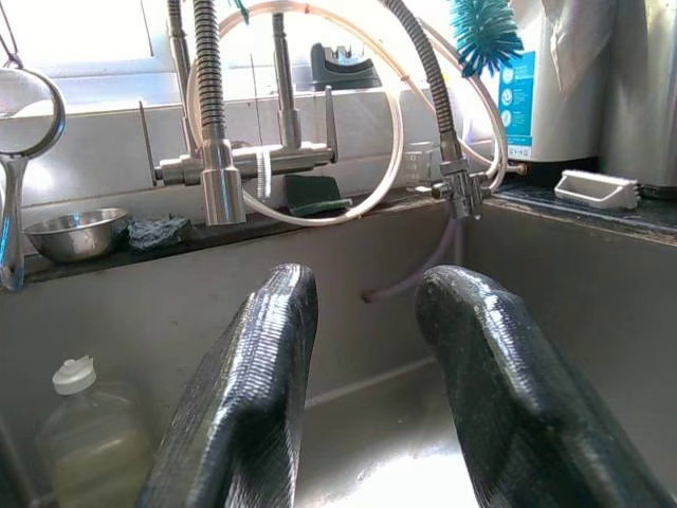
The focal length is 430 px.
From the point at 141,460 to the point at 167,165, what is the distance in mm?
275

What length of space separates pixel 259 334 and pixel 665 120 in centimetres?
47.1

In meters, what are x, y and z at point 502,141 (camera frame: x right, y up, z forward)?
(0.165, 0.115, 0.429)

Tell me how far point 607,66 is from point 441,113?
8.59 inches

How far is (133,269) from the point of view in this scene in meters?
0.399

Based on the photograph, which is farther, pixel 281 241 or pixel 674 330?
pixel 281 241

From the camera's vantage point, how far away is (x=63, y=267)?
14.86 inches

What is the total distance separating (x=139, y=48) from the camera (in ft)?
1.613

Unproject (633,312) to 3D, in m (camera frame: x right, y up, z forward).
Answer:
(0.246, -0.049, 0.353)

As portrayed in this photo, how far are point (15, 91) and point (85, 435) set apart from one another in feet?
1.006

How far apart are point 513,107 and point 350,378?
1.280 feet

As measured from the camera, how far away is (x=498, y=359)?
63 mm

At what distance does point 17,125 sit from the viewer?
37.1cm

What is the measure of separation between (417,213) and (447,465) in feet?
0.913

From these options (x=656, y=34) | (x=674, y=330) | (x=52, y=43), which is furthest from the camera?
(x=52, y=43)

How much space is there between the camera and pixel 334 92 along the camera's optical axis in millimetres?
500

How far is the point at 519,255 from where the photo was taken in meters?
0.454

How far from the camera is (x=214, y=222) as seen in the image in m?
0.249

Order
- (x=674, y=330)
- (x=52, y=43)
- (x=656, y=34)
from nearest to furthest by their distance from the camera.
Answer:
(x=674, y=330), (x=656, y=34), (x=52, y=43)

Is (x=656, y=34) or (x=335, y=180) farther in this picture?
(x=335, y=180)

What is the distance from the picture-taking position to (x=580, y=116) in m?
0.460

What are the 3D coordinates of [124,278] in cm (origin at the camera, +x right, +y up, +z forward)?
(-20.4, -2.3, 39.8)

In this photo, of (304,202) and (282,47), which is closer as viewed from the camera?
(282,47)
